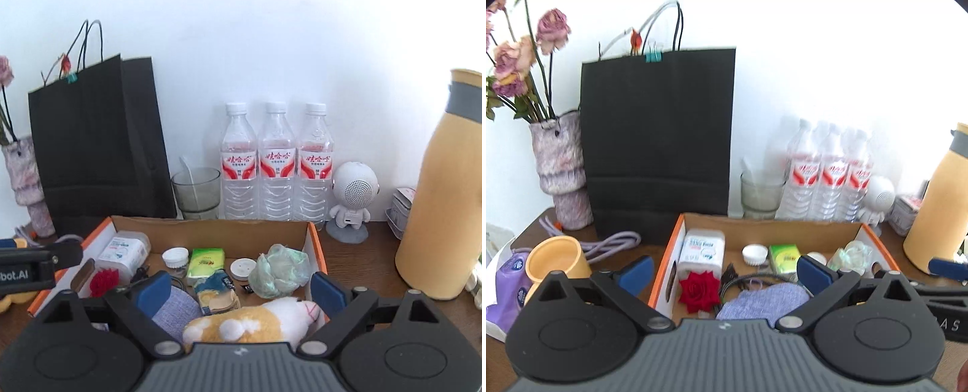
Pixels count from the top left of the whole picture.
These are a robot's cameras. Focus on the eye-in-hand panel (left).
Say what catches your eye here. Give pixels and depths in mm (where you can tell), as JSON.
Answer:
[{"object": "plush toy", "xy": [251, 323]}, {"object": "cardboard box", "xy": [207, 230], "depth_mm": 374}]

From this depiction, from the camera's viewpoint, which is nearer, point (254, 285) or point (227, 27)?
point (254, 285)

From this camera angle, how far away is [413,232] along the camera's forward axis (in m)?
0.296

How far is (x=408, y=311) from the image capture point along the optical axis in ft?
0.208

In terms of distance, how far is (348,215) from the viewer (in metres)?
0.410

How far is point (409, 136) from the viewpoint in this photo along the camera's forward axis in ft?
1.286

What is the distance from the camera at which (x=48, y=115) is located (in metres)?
0.333

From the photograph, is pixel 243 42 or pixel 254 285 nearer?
pixel 254 285

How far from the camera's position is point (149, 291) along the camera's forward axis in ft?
0.334

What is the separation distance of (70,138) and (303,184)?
0.404 meters

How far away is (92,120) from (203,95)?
0.192m

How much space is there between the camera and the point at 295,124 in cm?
39.6

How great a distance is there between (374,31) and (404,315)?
1.497 feet

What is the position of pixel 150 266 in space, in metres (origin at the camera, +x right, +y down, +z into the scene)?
(-0.145, 0.110, 0.372)

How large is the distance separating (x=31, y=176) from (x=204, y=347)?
22.29 inches

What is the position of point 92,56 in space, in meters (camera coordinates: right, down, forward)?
(-0.293, -0.285, 0.374)

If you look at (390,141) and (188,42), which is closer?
(188,42)

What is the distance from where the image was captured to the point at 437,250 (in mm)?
251
